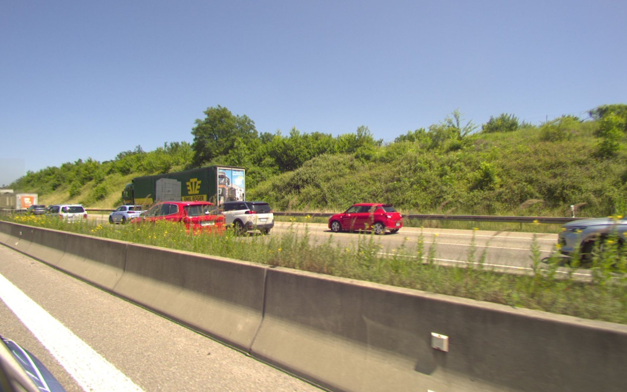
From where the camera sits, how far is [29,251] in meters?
9.70

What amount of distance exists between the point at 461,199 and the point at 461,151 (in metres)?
8.93

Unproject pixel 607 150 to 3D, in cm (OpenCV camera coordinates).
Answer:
(1773, -268, 2110)

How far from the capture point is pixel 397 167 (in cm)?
3122

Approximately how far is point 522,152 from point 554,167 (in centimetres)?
333

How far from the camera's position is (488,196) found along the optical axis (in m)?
22.5

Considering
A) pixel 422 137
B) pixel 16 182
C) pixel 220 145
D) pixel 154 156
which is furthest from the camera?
pixel 154 156

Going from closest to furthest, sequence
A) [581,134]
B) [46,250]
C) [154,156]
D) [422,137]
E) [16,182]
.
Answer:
[46,250] → [16,182] → [581,134] → [422,137] → [154,156]

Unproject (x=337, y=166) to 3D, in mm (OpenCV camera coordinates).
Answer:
(2425, -2960, 35231)

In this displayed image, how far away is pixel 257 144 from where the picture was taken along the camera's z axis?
51819mm

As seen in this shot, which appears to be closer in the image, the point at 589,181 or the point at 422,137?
the point at 589,181

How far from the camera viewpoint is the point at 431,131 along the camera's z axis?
109 feet

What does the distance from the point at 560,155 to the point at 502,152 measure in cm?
514

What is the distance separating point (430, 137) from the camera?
36326 millimetres

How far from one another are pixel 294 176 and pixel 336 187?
438 inches

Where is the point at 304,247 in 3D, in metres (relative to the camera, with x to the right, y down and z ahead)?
(-0.34, 1.86, 12.69)

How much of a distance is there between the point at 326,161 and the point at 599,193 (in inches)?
915

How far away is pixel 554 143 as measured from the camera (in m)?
26.2

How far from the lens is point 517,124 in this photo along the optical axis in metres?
31.7

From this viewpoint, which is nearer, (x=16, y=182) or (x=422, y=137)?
(x=16, y=182)

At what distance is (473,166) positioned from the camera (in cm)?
2645

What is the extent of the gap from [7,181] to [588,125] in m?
40.6

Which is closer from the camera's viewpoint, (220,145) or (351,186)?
(351,186)
